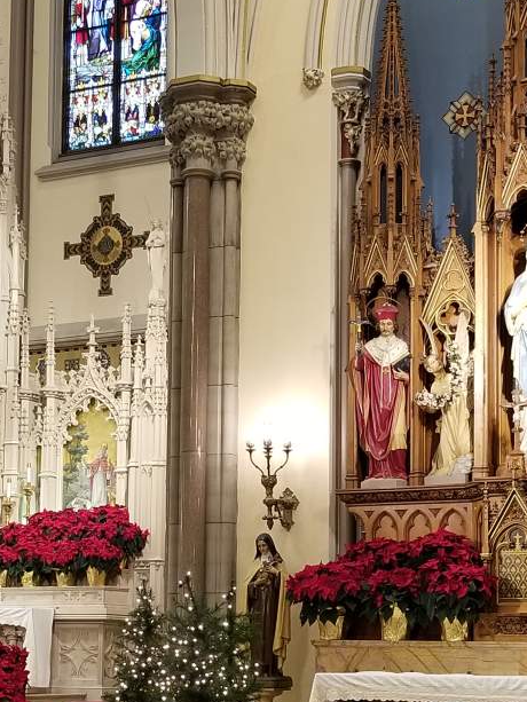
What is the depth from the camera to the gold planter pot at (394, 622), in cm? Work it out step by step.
Edge pixels: (394, 605), (394, 643)
Actual size parallel to the image plane ≈ 31.0 cm
Size in the image = 643 - 605 = 38 px
Focal length ≈ 1470 px
Depth = focal length · actual size / size in the image = 1470 · 31.0 / 38 = 1199.2 cm
